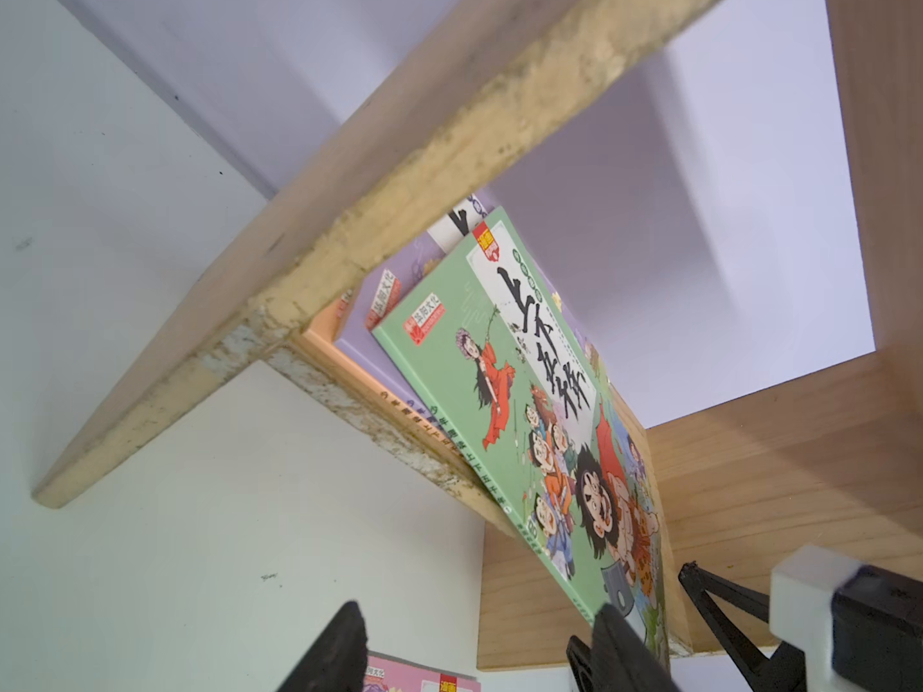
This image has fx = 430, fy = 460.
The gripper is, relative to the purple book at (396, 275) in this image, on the right.
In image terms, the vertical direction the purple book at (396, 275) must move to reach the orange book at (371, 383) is down.
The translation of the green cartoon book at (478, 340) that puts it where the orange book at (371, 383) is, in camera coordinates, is 3.6 cm left, 1.7 cm down and 5.0 cm back.
